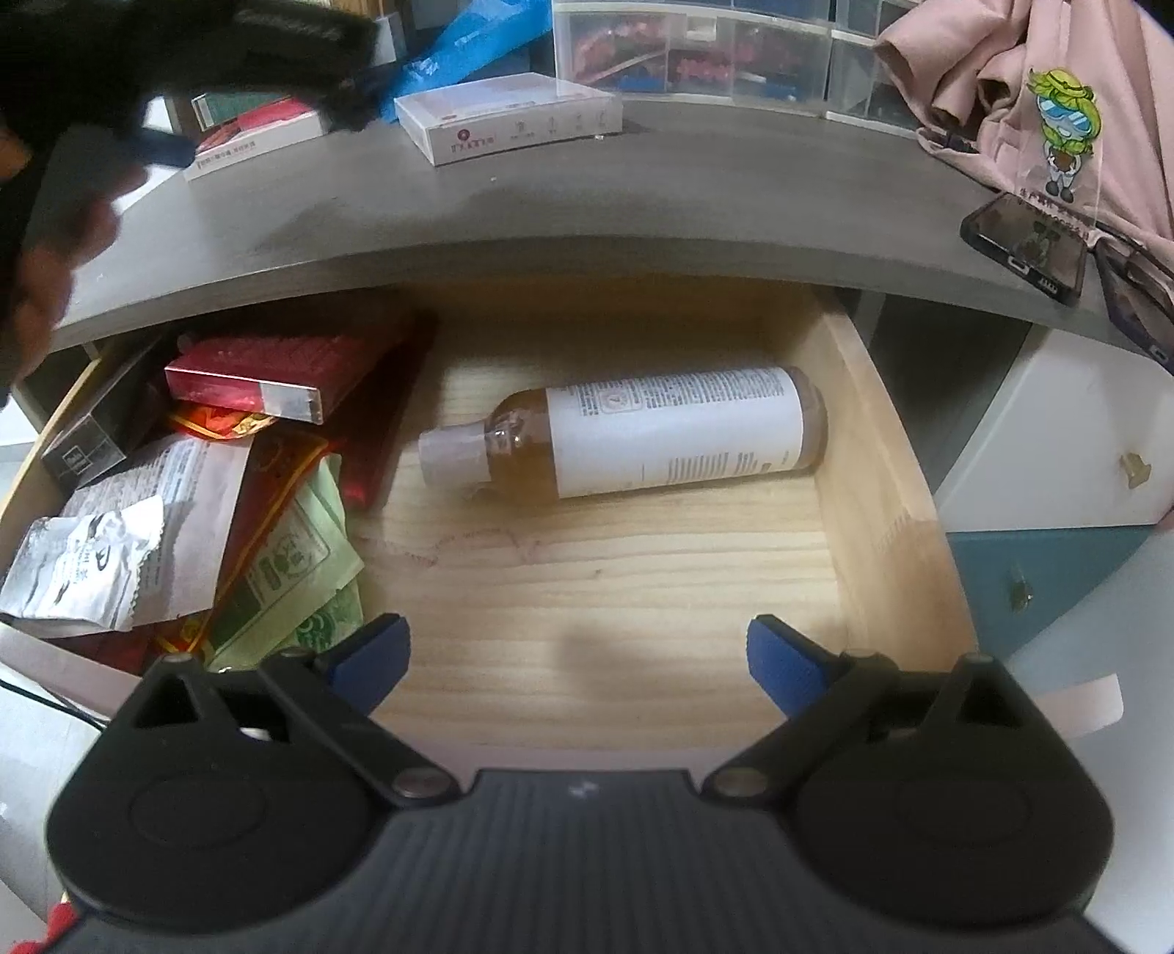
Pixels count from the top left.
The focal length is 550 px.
Q1. Which way must the camera pan, right or left, for the phone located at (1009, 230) to leave the frame without ever passing the middle?
A1. left

Q2. Shifting the bottle located at (548, 445) which way, right or left in the camera view, would widen the horizontal gap between it and the phone?
A2. left

